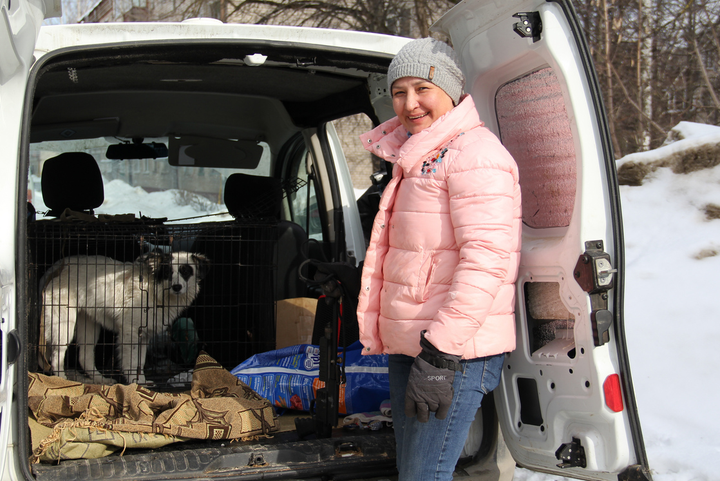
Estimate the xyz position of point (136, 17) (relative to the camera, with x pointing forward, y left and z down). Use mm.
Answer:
(17579, 6602, -6585)

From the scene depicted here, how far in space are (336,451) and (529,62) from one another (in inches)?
65.9

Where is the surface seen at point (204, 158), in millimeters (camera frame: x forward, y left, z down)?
(4790, 1253, -662)

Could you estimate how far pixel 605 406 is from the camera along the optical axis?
6.32 ft

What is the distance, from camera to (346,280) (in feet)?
8.21

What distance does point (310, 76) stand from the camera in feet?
11.1

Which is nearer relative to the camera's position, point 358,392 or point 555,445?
point 555,445

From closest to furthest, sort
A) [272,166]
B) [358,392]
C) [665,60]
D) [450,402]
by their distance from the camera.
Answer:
[450,402]
[358,392]
[272,166]
[665,60]

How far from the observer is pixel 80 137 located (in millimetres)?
4597

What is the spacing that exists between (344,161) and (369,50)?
1.74 metres

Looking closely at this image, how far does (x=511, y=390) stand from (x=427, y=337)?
73 centimetres

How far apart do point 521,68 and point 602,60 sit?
10012 mm

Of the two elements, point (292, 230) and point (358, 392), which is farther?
point (292, 230)

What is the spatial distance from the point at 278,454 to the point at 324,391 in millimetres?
336

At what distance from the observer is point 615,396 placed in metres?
1.93

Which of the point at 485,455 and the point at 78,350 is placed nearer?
the point at 485,455

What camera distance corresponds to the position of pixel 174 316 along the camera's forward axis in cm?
422

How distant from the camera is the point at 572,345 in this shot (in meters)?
2.05

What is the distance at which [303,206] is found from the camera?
4777 millimetres

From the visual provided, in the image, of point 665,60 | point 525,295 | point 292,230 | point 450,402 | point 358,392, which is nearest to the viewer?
point 450,402

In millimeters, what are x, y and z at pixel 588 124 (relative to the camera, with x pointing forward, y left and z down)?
(1962, -760, -385)

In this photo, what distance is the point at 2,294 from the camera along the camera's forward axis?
1768 millimetres

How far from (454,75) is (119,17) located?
60.2 feet
